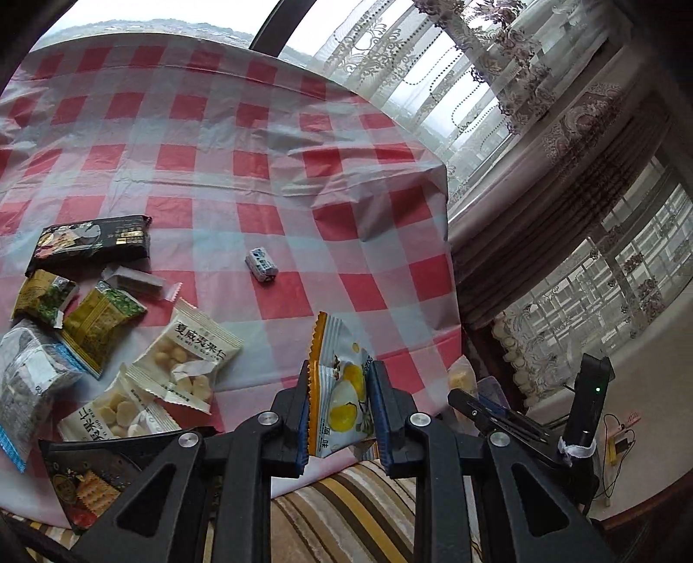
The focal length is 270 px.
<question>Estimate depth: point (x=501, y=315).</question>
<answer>about 163.8 cm</answer>
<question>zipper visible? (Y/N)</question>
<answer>N</answer>
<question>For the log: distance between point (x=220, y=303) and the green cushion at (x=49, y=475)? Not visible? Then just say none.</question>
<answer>none</answer>
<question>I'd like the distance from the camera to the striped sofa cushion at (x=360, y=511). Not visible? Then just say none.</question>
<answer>about 13.6 cm</answer>
